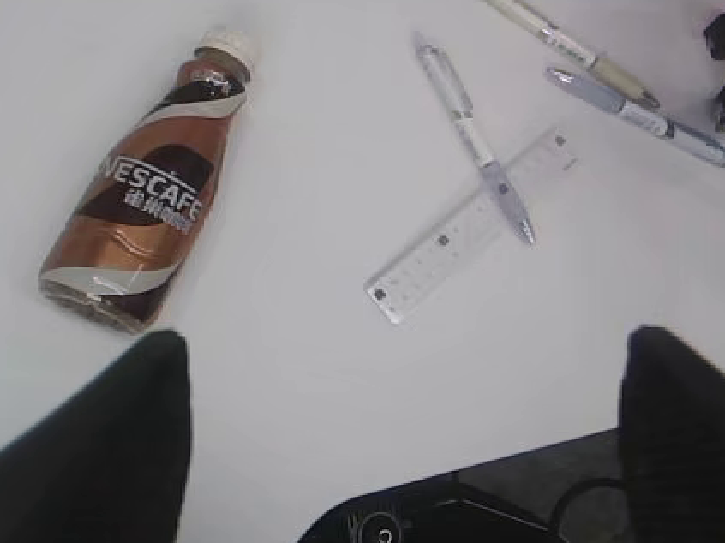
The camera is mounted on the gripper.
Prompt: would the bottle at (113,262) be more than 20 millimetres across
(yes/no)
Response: Yes

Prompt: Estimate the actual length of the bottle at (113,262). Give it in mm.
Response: 162 millimetres

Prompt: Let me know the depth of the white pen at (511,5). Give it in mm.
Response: 550 millimetres

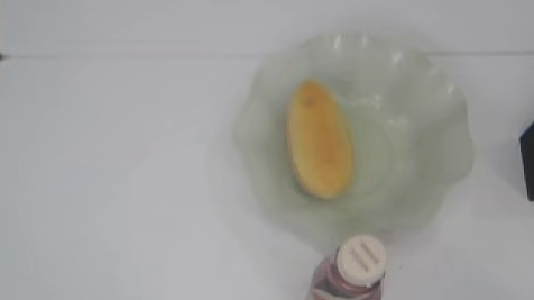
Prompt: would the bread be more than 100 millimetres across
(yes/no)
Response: No

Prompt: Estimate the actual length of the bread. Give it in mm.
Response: 111 millimetres

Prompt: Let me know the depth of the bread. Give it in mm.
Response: 493 millimetres

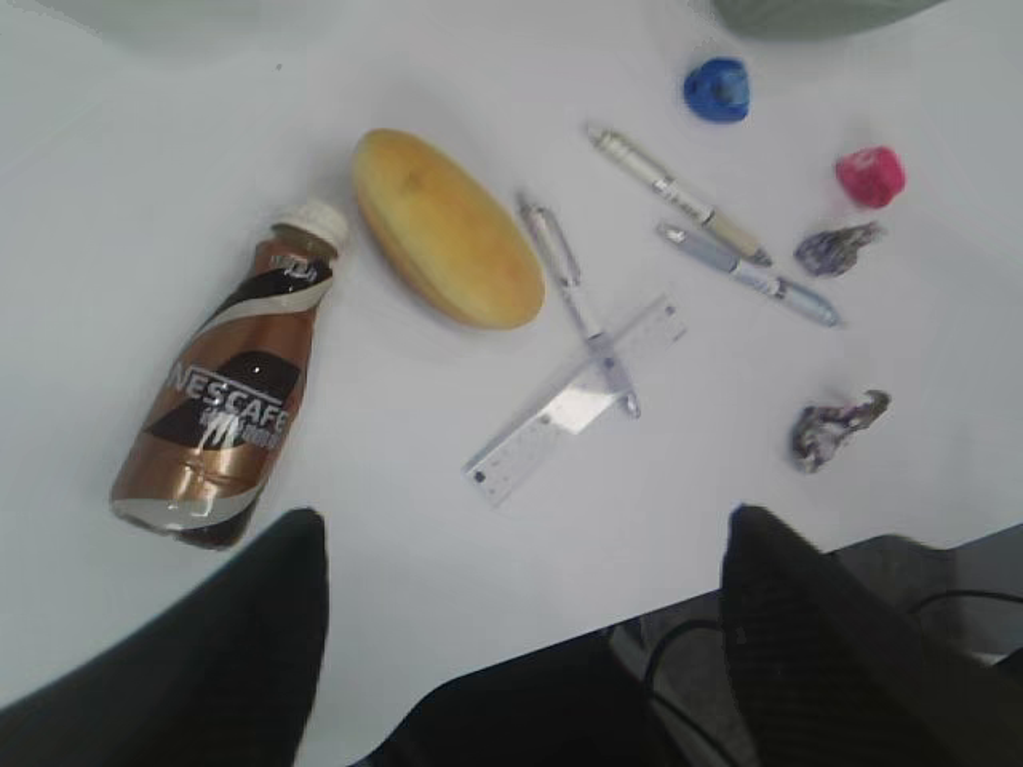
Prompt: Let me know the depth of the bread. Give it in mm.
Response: 366 millimetres

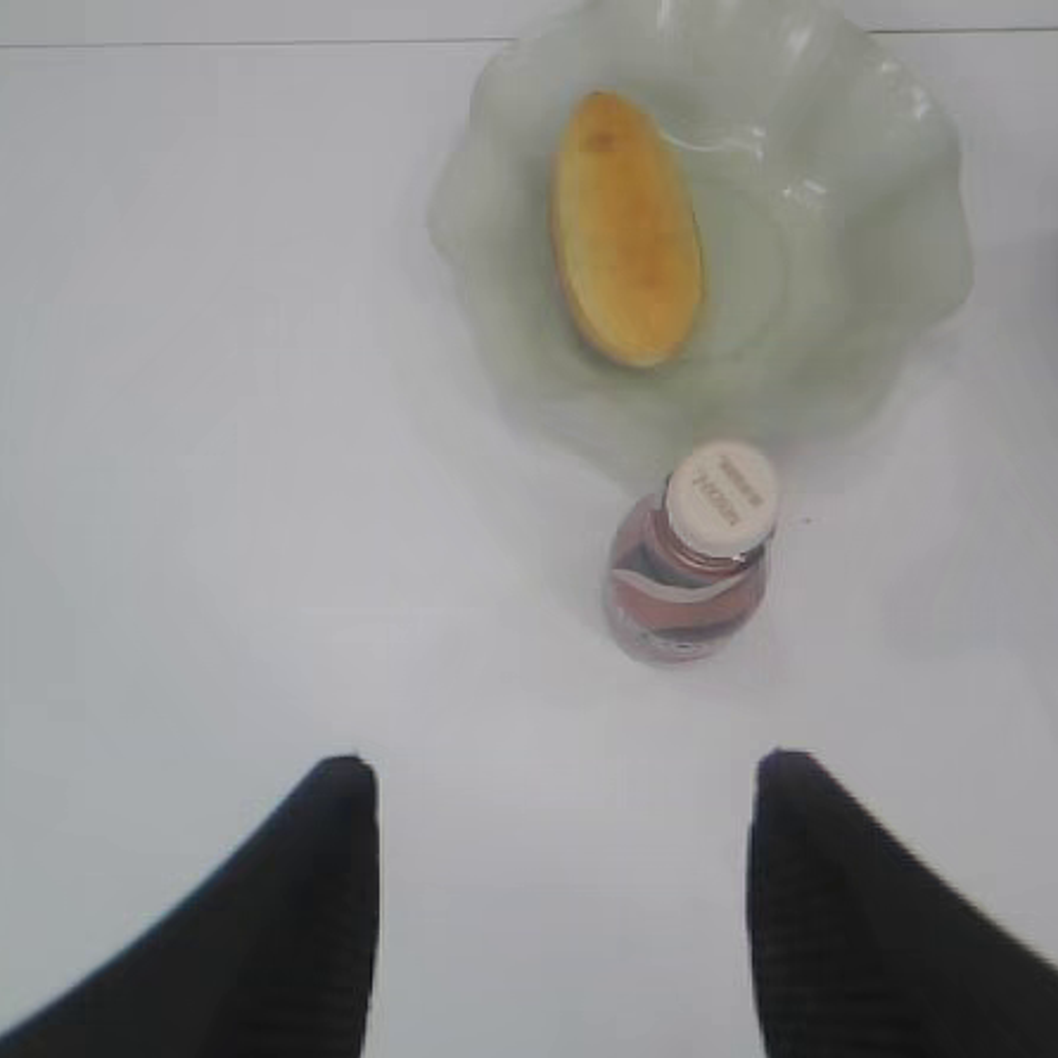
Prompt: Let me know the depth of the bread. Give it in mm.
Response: 463 millimetres

